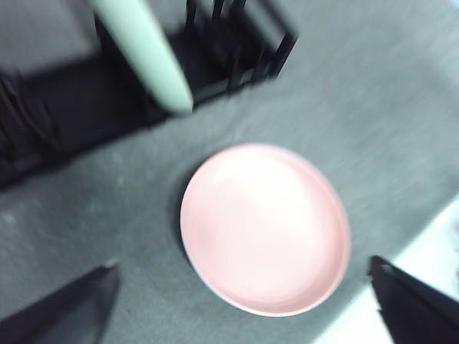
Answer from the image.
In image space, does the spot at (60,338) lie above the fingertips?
No.
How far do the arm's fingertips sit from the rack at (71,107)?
The fingertips are 14.9 in from the rack at (71,107).
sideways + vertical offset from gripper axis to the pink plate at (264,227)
The sideways and vertical offset from the gripper's axis to the pink plate at (264,227) is 0.9 in right and 5.0 in down.
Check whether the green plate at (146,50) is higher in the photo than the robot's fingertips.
Yes.
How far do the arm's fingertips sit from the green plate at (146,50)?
The fingertips are 9.0 in from the green plate at (146,50).
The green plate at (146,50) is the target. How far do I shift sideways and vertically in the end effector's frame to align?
The sideways and vertical offset from the gripper's axis to the green plate at (146,50) is 3.2 in left and 2.9 in up.
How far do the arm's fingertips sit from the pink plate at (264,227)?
The fingertips are 11.8 in from the pink plate at (264,227).
